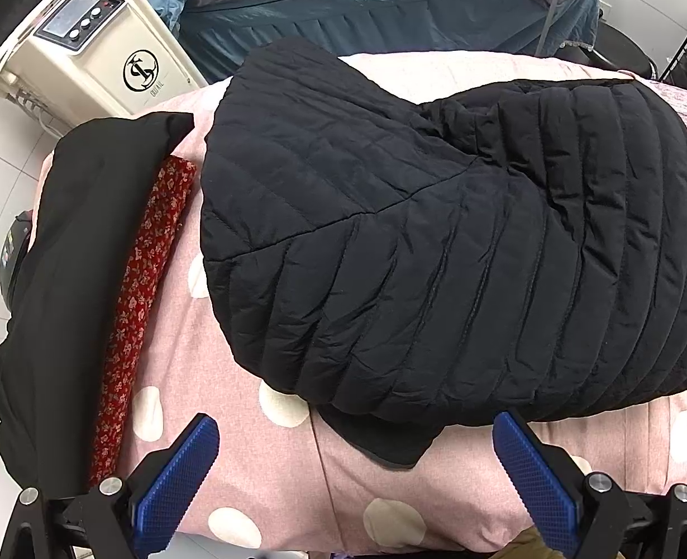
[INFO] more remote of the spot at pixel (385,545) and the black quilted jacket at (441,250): the spot at pixel (385,545)
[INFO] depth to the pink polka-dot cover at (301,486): 29.0 cm
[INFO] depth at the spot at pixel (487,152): 17.9 cm
